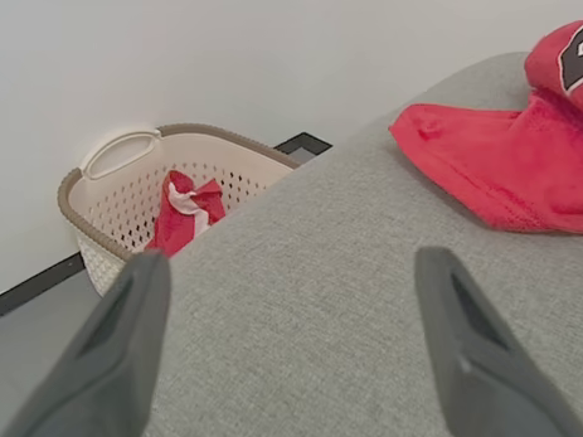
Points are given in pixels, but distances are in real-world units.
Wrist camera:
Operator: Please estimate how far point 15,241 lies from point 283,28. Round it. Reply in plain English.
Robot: They're about 48 cm apart.
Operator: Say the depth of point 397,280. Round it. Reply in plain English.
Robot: Its depth is about 30 cm.
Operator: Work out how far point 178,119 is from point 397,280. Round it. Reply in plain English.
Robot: The distance is about 61 cm.
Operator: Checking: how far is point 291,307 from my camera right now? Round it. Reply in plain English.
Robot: Roughly 29 cm.
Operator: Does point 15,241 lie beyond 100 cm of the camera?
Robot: No
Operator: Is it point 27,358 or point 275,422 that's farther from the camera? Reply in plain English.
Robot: Point 27,358 is further away.
